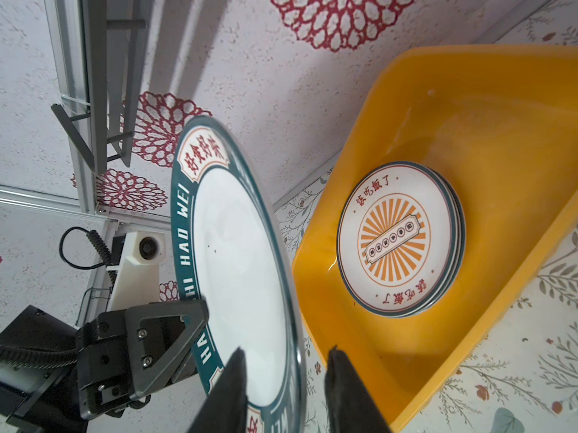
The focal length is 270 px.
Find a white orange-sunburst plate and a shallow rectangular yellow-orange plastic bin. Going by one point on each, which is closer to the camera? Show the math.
White orange-sunburst plate: at (396, 257), depth ≈ 32.6 cm
Shallow rectangular yellow-orange plastic bin: at (523, 120), depth ≈ 25.4 cm
Comparison: 25.4 < 32.6
Closer to the camera: shallow rectangular yellow-orange plastic bin
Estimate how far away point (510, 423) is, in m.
0.23
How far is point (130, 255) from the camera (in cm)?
25.3
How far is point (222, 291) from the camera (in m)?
0.19
